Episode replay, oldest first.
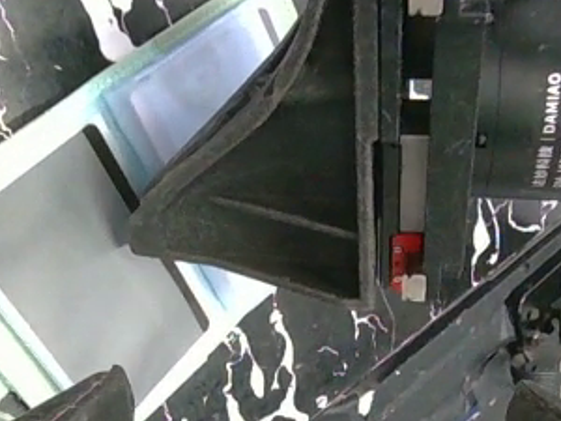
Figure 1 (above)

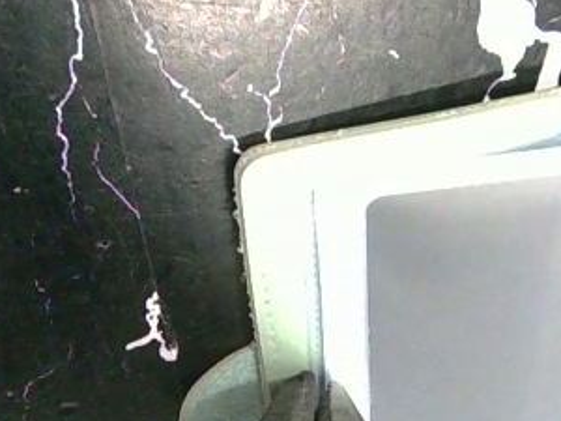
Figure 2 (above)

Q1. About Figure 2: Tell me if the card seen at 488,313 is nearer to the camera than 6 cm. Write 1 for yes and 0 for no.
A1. 0

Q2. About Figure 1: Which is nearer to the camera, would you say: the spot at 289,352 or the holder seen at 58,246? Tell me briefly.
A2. The holder seen at 58,246 is closer to the camera.

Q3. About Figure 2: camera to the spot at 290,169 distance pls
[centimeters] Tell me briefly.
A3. 11.9 cm or so.

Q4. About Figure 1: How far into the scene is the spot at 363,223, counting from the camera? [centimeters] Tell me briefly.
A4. I'd estimate 18.7 cm.

